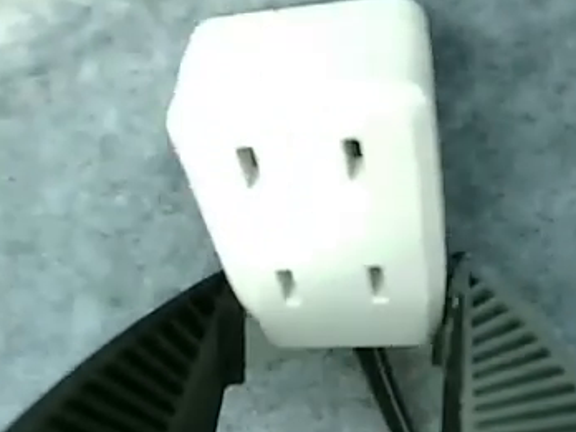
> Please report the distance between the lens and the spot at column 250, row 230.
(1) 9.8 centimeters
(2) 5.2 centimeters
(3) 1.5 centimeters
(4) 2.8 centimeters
1
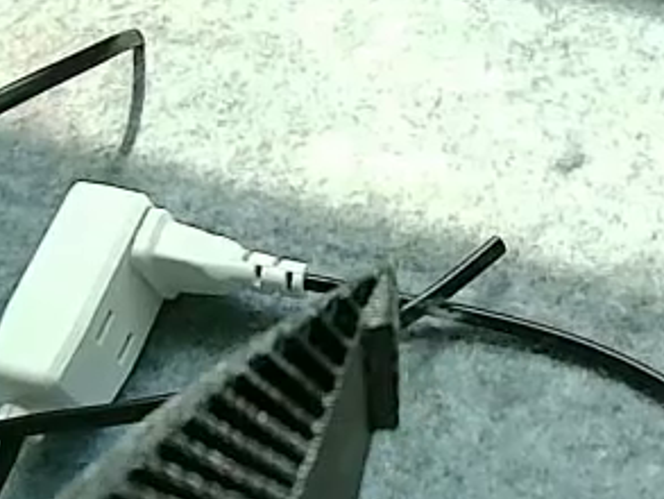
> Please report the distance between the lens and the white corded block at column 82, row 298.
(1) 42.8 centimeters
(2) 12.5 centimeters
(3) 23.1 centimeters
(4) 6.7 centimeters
3
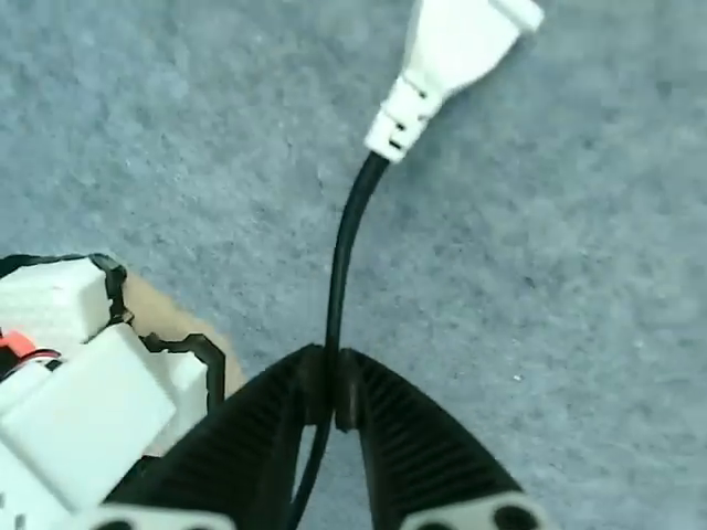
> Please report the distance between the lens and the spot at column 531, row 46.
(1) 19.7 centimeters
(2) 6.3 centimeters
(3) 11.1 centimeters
3
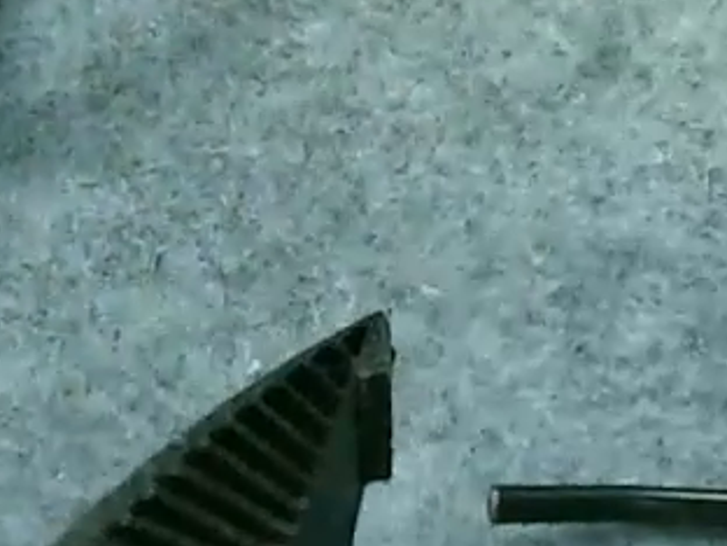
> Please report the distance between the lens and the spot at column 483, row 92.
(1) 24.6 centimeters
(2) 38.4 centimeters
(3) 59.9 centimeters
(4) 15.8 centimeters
4
